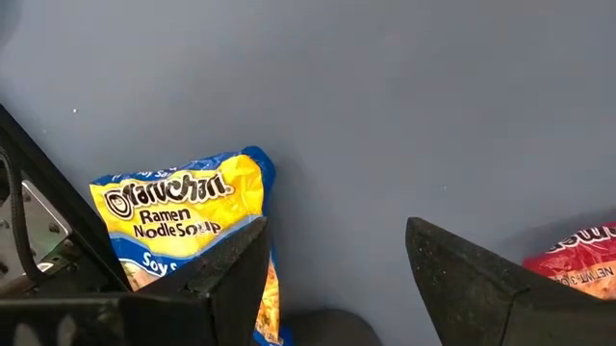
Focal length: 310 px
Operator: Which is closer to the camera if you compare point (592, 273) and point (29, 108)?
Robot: Weighing point (592, 273) against point (29, 108) for camera distance, the nearer is point (592, 273).
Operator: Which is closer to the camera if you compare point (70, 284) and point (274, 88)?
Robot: Weighing point (70, 284) against point (274, 88) for camera distance, the nearer is point (274, 88).
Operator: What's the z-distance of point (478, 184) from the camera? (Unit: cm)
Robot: The depth of point (478, 184) is 14.1 centimeters.
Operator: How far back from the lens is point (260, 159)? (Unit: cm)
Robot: The depth at point (260, 159) is 15.2 centimeters.
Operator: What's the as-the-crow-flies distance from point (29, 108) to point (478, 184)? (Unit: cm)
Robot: The actual distance between point (29, 108) and point (478, 184) is close to 28.0 centimeters.
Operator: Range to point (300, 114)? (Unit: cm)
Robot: Seen from the camera, point (300, 114) lies at a depth of 15.4 centimeters.
